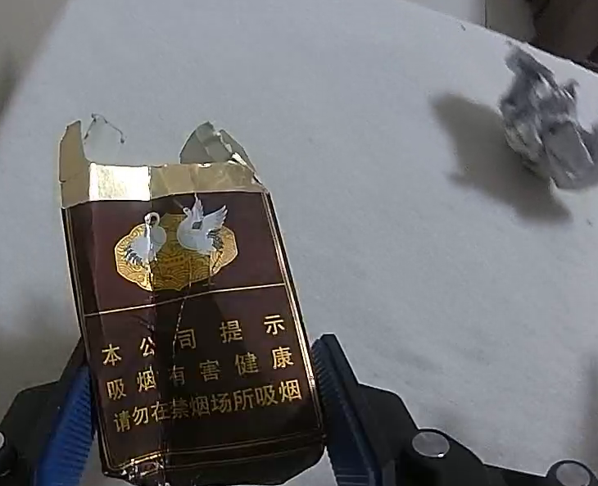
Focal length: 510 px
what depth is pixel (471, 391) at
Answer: 22.0 centimetres
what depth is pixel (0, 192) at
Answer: 20.1 centimetres
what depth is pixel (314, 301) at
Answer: 21.9 centimetres
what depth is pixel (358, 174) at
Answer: 25.2 centimetres
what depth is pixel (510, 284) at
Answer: 24.9 centimetres
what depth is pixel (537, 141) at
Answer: 24.5 centimetres
